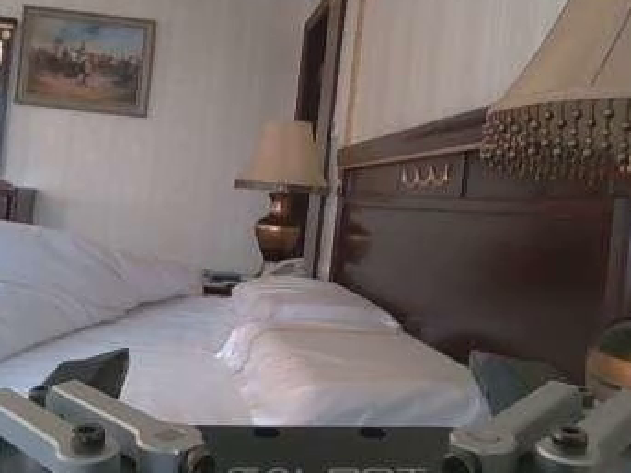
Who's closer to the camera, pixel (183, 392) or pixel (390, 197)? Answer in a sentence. It looks like pixel (183, 392) is nearer.
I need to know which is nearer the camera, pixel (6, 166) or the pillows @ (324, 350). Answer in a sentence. The pillows @ (324, 350) is closer.
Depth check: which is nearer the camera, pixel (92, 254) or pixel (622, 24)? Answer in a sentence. Pixel (622, 24) is closer.
